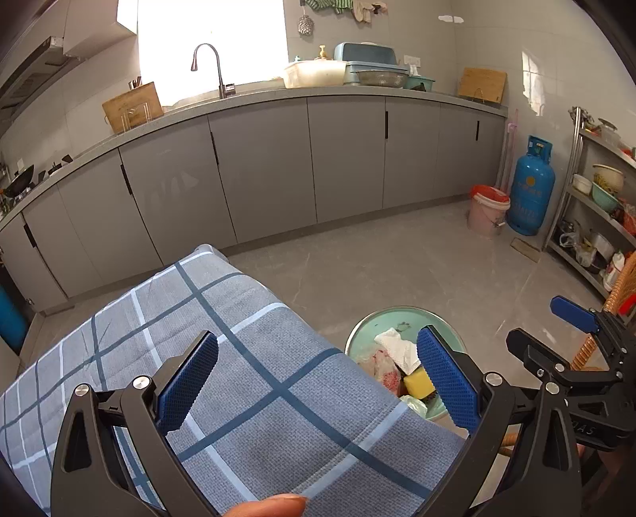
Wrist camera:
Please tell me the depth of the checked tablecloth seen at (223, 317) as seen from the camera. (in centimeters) about 31.9 cm
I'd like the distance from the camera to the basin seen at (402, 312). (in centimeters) about 43.8 cm
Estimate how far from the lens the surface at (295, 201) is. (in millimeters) about 1194 mm
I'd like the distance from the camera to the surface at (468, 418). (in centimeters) about 5.7 cm
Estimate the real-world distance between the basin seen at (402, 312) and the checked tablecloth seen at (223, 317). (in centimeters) about 31.6 cm
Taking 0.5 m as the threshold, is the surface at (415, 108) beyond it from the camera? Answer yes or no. yes
